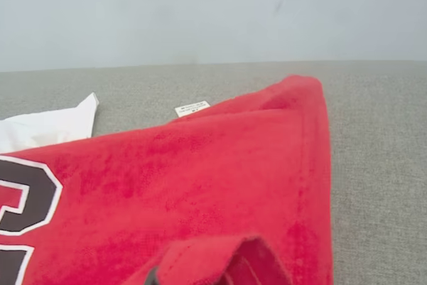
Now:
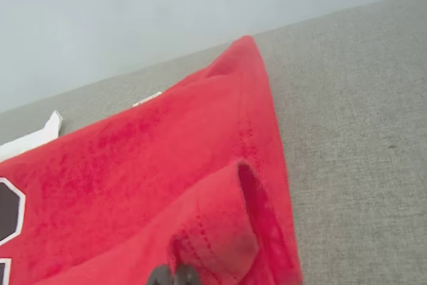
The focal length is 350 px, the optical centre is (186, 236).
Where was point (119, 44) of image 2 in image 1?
[156, 28]
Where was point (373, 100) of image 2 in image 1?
[418, 171]
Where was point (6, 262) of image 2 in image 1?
[28, 250]
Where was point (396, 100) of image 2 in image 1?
out of view
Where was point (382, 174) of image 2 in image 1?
[420, 250]
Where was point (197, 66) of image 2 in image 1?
[244, 83]
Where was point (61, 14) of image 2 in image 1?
out of view
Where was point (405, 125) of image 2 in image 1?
out of view
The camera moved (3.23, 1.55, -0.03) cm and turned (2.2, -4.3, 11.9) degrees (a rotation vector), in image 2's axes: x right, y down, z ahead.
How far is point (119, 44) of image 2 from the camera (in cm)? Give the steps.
In image 1: (156, 28)
Lens distortion: small
With the camera's turn undone = (156, 28) rotated by (-2.2, 4.3, -11.9) degrees = (143, 55)
Shift in x = 143 - 119 = 24 px
Pixels from centre = 143 - 186 = -43 px
Depth = (focal length * move right - pixels from centre * move ahead) / shift = (350 * 3.23 - (-43) * (-0.03)) / 24 = (1130.5 - 1.29) / 24 = 1129.21 / 24 = 47.1 cm
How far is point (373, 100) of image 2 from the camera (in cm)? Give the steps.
In image 1: (418, 171)
Lens distortion: small
With the camera's turn undone = (418, 171) rotated by (-2.2, 4.3, -11.9) degrees = (437, 131)
Shift in x = 437 - 373 = 64 px
Pixels from centre = 437 - 186 = 251 px
Depth = (focal length * move right - pixels from centre * move ahead) / shift = (350 * 3.23 - 251 * (-0.03)) / 64 = (1130.5 - (-7.53)) / 64 = 1138.03 / 64 = 17.8 cm
